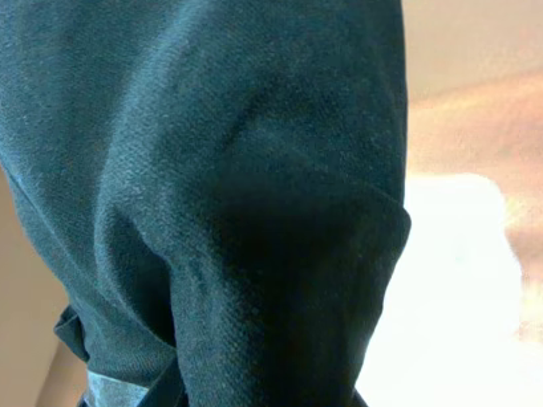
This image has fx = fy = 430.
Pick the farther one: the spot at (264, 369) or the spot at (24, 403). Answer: The spot at (24, 403).
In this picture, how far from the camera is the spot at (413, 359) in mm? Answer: 432 millimetres.
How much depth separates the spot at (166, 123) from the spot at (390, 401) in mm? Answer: 363 millimetres.
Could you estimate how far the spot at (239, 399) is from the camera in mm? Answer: 61 millimetres.
